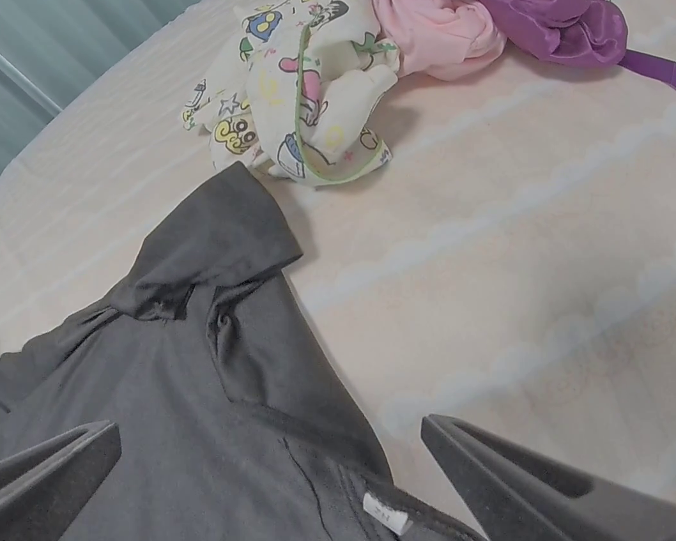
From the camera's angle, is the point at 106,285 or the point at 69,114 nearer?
the point at 106,285

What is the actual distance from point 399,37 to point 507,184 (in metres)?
0.132

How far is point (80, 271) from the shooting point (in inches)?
11.96

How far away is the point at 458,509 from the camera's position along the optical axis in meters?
0.126

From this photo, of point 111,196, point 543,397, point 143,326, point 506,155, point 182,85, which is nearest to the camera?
point 543,397

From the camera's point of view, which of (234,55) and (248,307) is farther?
(234,55)

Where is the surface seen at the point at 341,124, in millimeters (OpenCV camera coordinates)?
(4, -87, 190)

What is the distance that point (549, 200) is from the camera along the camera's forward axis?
0.588 ft

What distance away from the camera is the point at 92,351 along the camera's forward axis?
23.2cm

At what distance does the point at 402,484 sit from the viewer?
0.461 feet

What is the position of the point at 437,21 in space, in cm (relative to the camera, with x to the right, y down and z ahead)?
(7.8, -17.2, 20.0)

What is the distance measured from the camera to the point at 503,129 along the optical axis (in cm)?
21.2

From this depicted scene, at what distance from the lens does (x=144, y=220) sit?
0.982 feet

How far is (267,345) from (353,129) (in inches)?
5.49

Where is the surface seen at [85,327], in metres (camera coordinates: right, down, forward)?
(-0.230, 0.056, 0.247)

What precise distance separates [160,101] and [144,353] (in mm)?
434

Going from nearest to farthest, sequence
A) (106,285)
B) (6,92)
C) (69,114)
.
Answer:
1. (106,285)
2. (69,114)
3. (6,92)

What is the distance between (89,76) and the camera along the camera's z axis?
1.046 meters

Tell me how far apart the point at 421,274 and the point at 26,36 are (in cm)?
171.2

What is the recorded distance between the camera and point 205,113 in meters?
0.298

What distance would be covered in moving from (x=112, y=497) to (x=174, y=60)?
71.3cm

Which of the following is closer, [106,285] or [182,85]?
[106,285]

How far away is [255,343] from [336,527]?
109 millimetres
